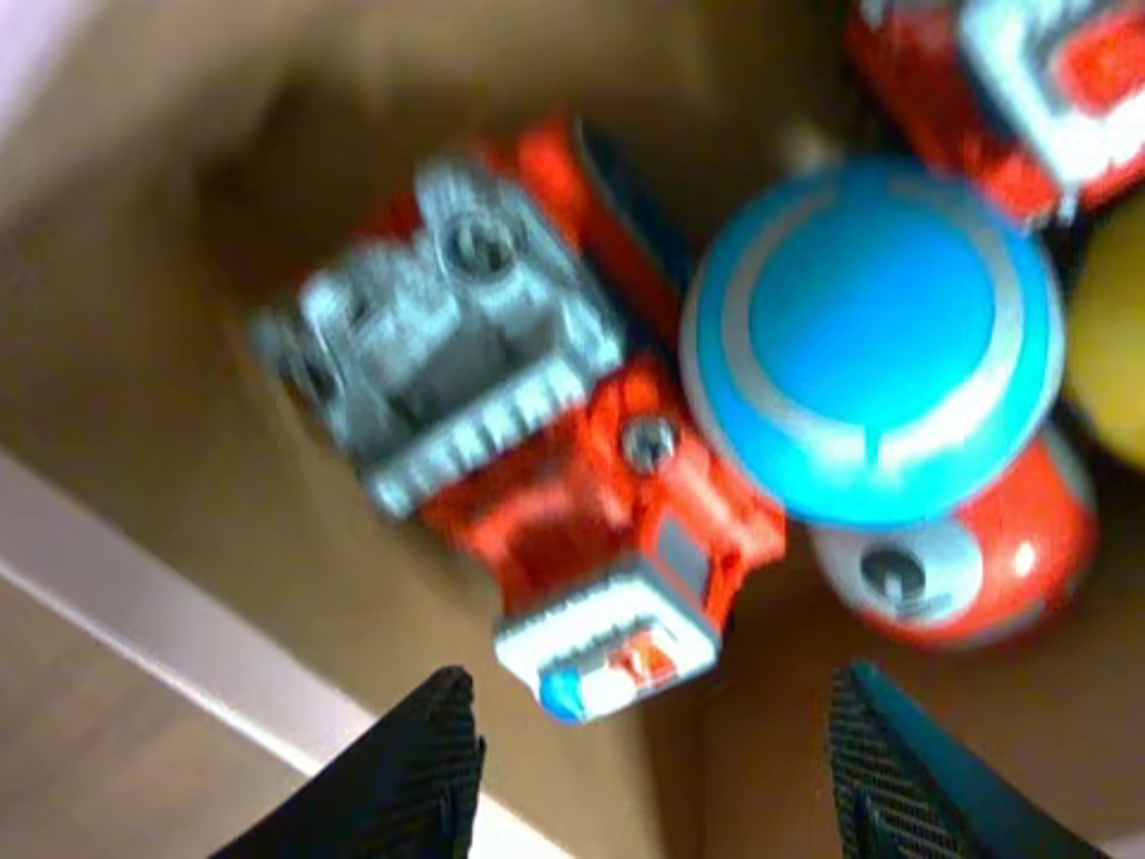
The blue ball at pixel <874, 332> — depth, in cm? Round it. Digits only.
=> 10
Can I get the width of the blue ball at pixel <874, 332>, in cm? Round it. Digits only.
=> 5
